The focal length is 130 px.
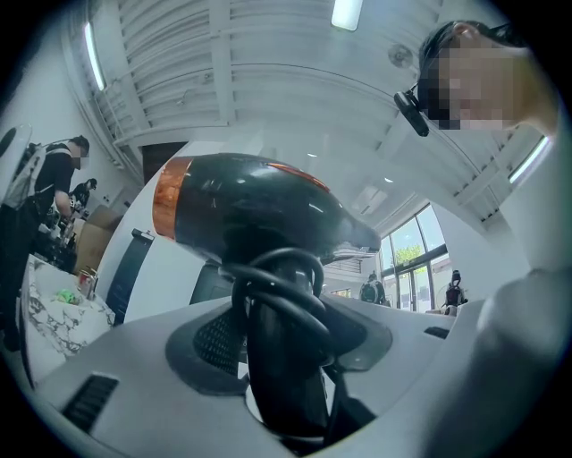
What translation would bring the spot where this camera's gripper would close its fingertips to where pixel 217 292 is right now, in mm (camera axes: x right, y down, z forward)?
(-433, 344, 639)

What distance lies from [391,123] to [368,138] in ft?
1.029

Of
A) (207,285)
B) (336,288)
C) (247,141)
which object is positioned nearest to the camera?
(207,285)

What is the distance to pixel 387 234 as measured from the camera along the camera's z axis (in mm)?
6012

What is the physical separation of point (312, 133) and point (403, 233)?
20.846ft

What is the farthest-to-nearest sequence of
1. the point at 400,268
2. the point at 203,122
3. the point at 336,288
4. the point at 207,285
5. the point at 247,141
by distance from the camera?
the point at 336,288
the point at 400,268
the point at 203,122
the point at 247,141
the point at 207,285

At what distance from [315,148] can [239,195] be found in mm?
1583

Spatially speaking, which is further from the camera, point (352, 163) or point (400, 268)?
point (400, 268)

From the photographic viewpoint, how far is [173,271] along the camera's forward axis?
0.539 m

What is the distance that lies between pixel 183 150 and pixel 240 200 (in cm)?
199.8

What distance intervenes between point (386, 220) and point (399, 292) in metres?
3.194

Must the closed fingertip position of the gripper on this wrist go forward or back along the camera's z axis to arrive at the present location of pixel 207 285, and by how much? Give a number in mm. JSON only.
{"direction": "forward", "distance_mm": 638}

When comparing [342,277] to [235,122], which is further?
[342,277]

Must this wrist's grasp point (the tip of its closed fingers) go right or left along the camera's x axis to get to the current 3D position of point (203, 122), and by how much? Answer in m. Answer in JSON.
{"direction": "left", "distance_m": 0.993}

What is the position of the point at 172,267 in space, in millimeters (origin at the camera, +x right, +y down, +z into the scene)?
(-553, 186, 531)

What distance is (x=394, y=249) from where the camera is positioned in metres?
5.289

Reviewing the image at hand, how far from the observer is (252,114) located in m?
1.291

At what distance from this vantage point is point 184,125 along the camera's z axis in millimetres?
1224

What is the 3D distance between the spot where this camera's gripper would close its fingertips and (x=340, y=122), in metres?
1.773

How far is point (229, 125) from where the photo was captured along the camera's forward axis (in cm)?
125.2

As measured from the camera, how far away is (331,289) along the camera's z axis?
6.428 meters

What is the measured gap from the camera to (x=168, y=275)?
51.4cm

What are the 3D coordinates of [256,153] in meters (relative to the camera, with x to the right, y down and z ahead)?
(-0.296, -0.788, 1.282)

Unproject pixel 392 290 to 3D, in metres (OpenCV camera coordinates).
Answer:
(4.563, 2.614, 4.543)

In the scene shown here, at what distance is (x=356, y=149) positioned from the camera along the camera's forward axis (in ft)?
4.393

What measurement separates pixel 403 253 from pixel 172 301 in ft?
23.195

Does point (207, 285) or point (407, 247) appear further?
point (407, 247)
